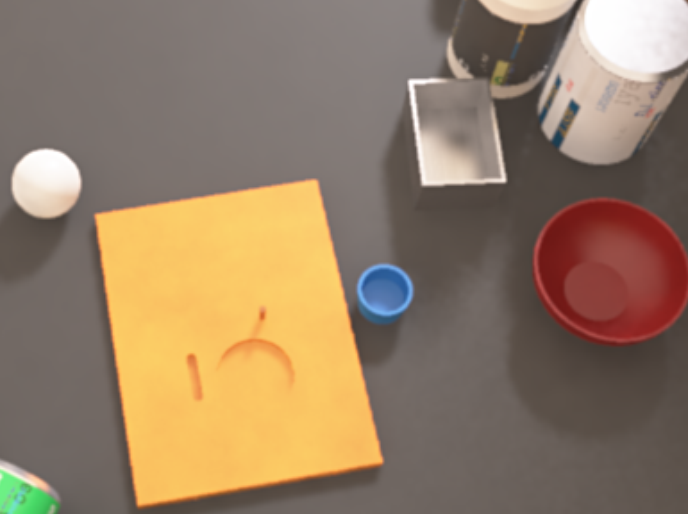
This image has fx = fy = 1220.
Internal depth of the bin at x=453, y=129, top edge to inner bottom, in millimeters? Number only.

35

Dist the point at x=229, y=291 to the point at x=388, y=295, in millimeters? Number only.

99

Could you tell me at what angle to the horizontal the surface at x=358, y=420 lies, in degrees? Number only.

0

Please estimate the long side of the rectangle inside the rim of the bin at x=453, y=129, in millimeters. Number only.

72

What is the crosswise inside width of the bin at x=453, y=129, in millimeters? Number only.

48

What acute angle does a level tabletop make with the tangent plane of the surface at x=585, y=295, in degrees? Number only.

0

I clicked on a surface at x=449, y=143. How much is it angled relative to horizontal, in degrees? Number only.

0

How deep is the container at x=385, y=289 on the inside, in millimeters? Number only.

15

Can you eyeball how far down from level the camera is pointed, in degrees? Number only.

66

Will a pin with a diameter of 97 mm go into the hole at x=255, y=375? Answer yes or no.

No

